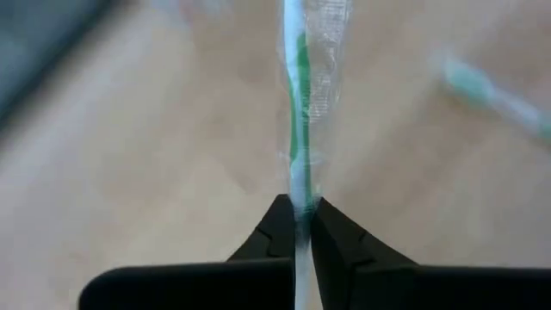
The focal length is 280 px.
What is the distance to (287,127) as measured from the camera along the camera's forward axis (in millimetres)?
225

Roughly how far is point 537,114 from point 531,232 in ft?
0.25

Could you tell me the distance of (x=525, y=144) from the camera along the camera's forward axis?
0.18 meters

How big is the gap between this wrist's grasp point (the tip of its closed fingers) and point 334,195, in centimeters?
10.1

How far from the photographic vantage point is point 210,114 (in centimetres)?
24.4

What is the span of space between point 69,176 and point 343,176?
0.26m

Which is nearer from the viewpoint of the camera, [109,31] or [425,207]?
[425,207]

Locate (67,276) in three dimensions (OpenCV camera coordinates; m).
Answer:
(-0.189, 0.107, 0.248)

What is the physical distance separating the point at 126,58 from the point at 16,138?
0.15m

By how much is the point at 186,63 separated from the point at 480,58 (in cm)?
24.0

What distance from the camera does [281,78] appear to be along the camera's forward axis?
23.4 cm

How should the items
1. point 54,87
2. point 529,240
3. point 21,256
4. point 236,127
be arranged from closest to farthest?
point 529,240, point 236,127, point 21,256, point 54,87

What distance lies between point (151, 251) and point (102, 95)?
16.5cm

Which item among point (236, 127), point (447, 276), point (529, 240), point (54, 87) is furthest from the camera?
point (54, 87)

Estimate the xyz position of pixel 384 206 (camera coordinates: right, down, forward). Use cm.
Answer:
(7.5, 3.4, 19.5)

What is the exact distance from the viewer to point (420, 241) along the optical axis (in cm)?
18.5

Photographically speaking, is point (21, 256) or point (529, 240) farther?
point (21, 256)

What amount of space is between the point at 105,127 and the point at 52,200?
0.09 meters

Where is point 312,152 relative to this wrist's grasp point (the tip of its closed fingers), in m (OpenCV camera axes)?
(0.016, -0.023, 0.106)

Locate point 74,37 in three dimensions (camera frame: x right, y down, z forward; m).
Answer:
(-0.218, -0.129, 0.296)

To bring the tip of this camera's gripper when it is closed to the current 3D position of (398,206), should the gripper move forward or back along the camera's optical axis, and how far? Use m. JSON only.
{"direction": "forward", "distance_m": 0.083}

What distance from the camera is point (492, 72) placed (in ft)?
0.64

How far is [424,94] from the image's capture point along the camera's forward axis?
0.665ft

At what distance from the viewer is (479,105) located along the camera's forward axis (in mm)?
192

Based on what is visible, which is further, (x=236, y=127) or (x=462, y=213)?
(x=236, y=127)

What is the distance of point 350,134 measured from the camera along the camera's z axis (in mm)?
211

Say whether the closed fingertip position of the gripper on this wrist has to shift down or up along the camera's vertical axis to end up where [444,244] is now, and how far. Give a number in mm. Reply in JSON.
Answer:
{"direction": "down", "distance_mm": 38}
